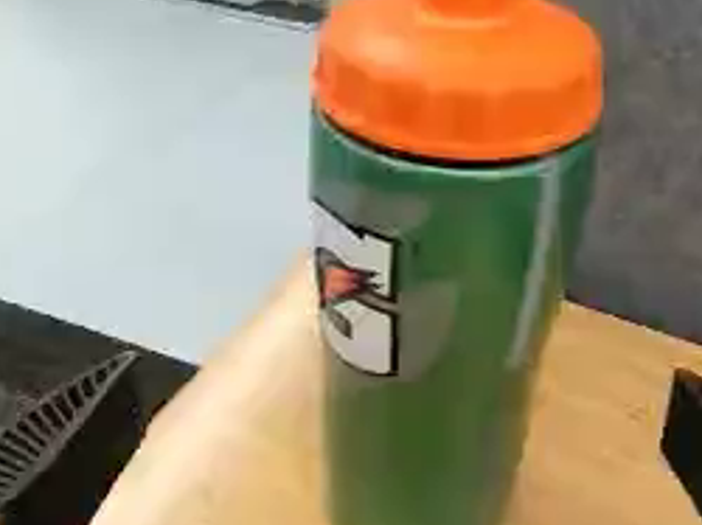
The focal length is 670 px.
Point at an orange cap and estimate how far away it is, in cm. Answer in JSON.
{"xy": [453, 63], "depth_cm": 13.6}
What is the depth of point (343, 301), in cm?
17.6
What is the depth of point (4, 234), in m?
1.490
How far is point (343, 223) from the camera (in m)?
0.160
